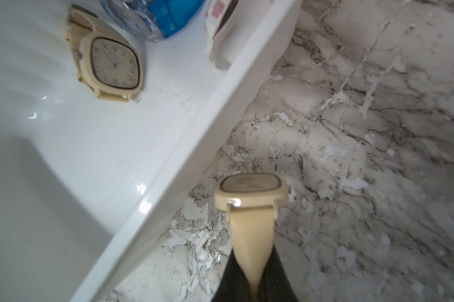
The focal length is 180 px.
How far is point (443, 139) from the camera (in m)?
0.107
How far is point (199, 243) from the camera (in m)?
0.115
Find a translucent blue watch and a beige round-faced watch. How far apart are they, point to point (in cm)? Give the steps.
Translucent blue watch: pixel (152, 19), depth: about 11.2 cm
Beige round-faced watch: pixel (107, 62), depth: about 11.2 cm
Difference in the image plane: about 3.7 cm
Depth difference = 11.2 - 11.2 = 0.0 cm
Total distance = sqrt(difference in the image plane^2 + depth difference^2) = sqrt(3.7^2 + 0.0^2) = 3.7 cm
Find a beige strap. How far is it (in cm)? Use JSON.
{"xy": [247, 251], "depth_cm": 6.3}
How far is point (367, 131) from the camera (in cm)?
11.3
